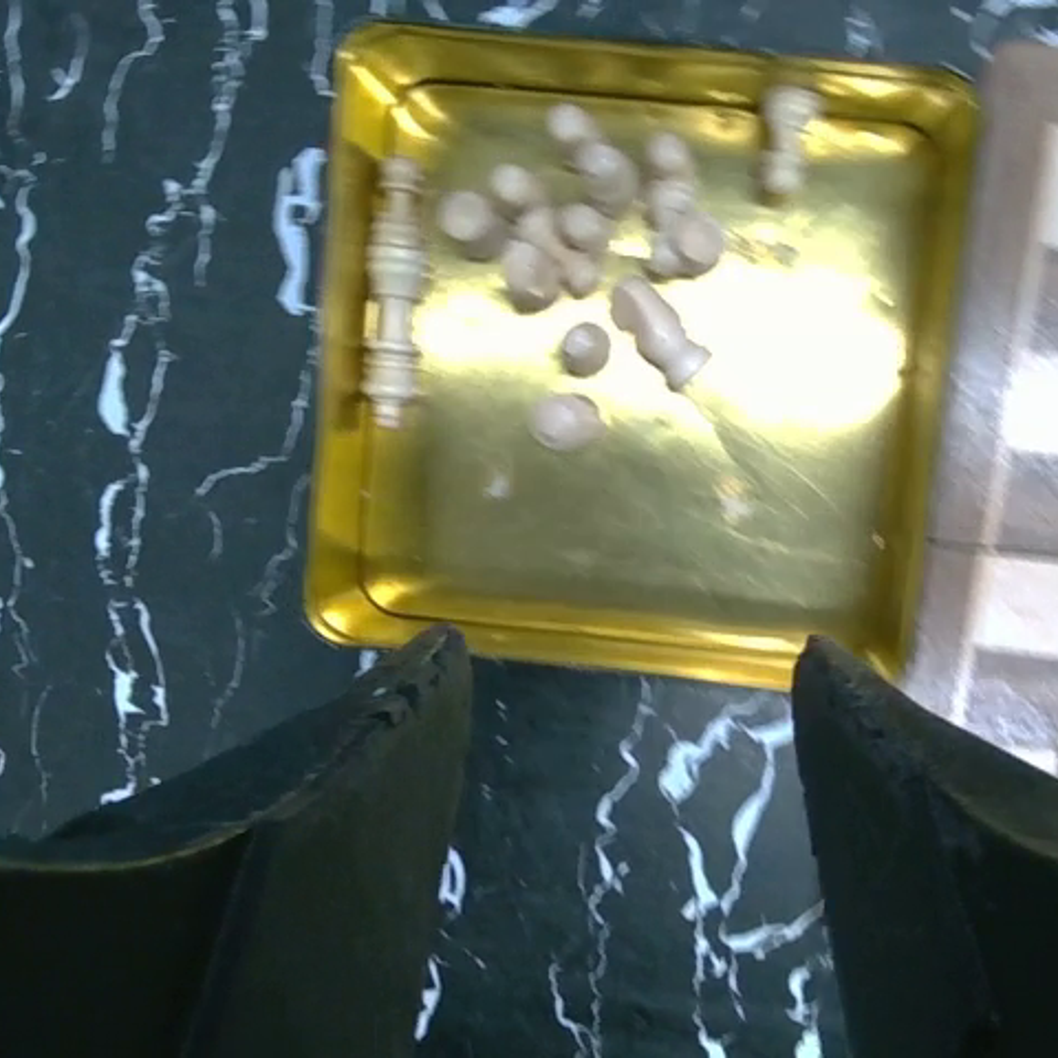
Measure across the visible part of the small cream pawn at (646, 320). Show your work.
Real span ≈ 3.5 cm
Edge pixels: (615, 285), (695, 374)
Span in the image = √((695 − 615)² + (374 − 285)²) = 120 px
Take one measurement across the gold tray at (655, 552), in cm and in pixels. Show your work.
Real span ≈ 18.3 cm
Edge pixels: (324, 330), (943, 386)
Span in the image = √((943 − 324)² + (386 − 330)²) = 622 px
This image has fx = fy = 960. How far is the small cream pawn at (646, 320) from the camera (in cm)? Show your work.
Distance = focal length × real span / span in the image = 960 × 3.5 / 120 = 28.0 cm
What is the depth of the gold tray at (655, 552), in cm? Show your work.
Distance = focal length × real span / span in the image = 960 × 18.3 / 622 = 28.2 cm
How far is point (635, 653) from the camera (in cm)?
29.8
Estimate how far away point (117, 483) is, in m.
0.318
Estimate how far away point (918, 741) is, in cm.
9.7
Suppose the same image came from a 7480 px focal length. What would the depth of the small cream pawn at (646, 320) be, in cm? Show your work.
Distance = focal length × real span / span in the image = 7480 × 3.5 / 120 = 218.2 cm
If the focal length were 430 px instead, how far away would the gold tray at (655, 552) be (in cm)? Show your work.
Distance = focal length × real span / span in the image = 430 × 18.3 / 622 = 12.7 cm
